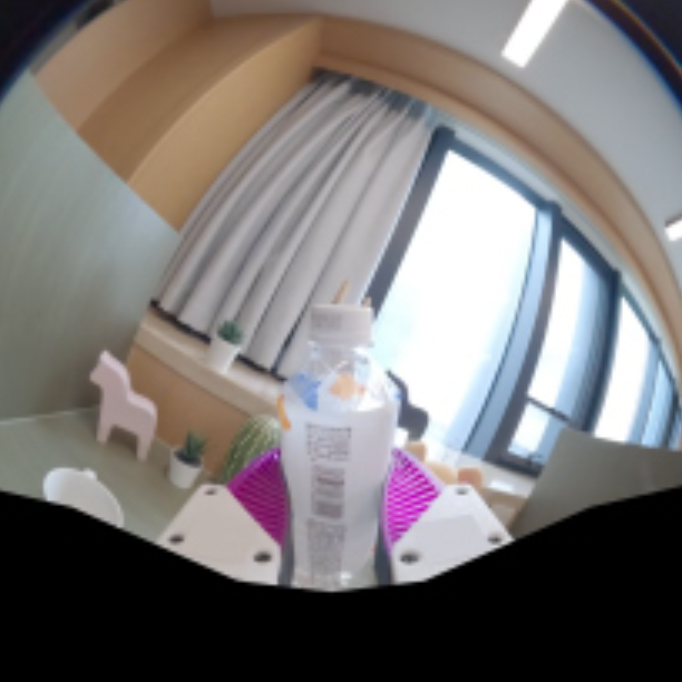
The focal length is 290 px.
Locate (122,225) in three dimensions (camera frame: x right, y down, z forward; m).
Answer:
(-0.335, -0.172, 0.325)

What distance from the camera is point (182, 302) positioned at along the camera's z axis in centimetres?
72.6

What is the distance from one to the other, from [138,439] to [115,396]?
89mm

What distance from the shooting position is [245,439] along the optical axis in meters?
0.426

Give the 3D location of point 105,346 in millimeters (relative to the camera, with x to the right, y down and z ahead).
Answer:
(-435, 16, 408)

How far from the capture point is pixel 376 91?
3.047ft

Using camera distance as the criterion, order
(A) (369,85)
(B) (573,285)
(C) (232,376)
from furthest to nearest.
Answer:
1. (B) (573,285)
2. (A) (369,85)
3. (C) (232,376)

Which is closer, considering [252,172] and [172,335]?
[172,335]

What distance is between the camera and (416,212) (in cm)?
107.5

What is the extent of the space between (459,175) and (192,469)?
157.8cm

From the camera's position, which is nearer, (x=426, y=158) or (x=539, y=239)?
(x=426, y=158)

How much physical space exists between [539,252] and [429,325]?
782 millimetres

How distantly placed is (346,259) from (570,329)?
133.2 cm

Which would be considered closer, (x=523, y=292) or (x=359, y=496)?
(x=359, y=496)

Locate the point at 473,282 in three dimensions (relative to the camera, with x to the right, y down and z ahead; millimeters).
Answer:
(608, -262, 1228)

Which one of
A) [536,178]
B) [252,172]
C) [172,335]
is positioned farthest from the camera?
[536,178]

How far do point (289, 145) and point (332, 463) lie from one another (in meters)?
1.048

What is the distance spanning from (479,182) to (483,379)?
3.294 feet

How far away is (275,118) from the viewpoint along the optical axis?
91.8cm

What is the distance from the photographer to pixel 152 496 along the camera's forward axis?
32.3 cm

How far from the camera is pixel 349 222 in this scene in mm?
880

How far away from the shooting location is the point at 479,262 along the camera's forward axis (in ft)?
4.054

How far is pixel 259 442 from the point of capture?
42.2 centimetres
